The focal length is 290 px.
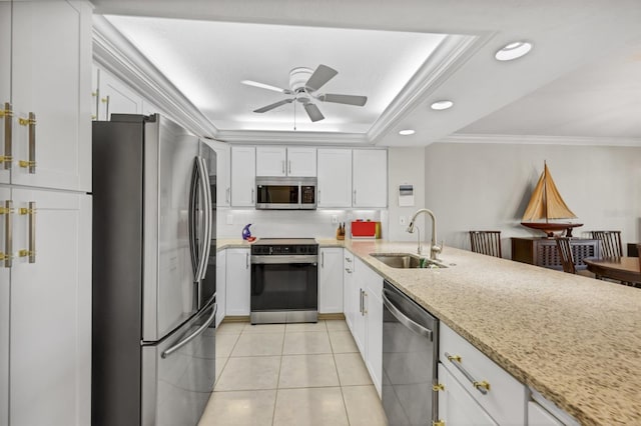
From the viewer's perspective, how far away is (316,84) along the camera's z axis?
2.03 m

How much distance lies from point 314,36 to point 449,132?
1986mm

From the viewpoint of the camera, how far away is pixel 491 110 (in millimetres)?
2516

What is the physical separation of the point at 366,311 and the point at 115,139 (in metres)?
2.01

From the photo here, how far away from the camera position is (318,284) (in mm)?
3531

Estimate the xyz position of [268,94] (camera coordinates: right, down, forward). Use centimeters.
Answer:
(-53, -121, 292)

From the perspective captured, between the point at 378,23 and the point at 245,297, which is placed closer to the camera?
the point at 378,23

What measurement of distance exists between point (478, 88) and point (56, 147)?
241cm

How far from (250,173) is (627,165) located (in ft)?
19.3

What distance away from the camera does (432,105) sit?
237cm

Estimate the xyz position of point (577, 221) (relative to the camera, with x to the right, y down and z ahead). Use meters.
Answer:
(4.04, 0.13, 4.49)

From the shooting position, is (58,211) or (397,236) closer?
(58,211)

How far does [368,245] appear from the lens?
3.36 meters

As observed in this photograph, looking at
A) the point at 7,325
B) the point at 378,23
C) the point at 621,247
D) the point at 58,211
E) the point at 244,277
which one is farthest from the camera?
the point at 621,247

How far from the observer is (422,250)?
2848 millimetres

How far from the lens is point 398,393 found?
1521 mm

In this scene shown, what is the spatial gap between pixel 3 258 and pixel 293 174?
10.2 ft

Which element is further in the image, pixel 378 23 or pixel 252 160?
pixel 252 160

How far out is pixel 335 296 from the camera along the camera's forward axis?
354cm

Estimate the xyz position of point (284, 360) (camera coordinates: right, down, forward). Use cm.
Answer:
(-32, 133, 257)

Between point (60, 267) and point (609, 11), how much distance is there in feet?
8.17

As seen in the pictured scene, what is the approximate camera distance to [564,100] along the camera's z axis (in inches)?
117

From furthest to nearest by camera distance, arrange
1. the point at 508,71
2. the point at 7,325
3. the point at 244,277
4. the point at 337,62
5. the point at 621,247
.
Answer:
the point at 621,247
the point at 244,277
the point at 337,62
the point at 508,71
the point at 7,325
